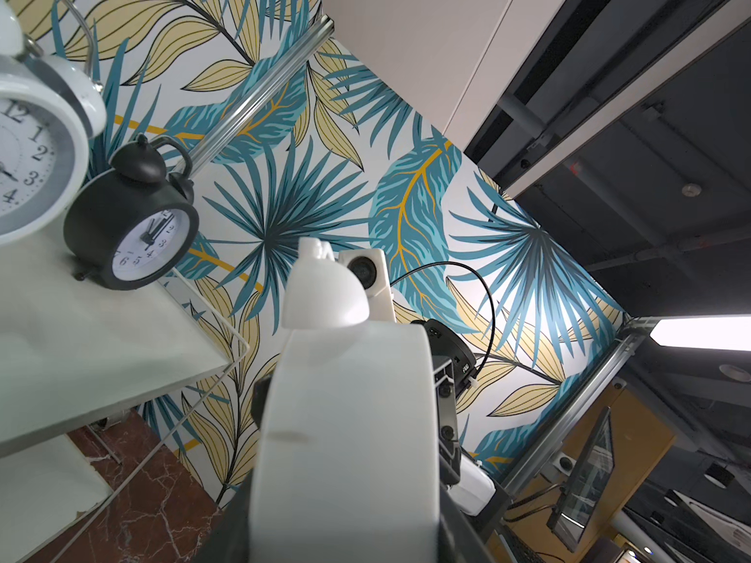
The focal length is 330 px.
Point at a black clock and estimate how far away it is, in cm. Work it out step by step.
Location: (132, 217)
Endpoints: (93, 179), (180, 258)
Size in the image = √((180 − 93)² + (258 − 179)²) = 118 px
Real size ≈ 8.9 cm
Depth = focal length × real size / size in the image = 330 × 8.9 / 118 = 24.9 cm
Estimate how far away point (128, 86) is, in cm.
57.9
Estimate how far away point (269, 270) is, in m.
0.790
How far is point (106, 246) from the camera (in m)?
0.227
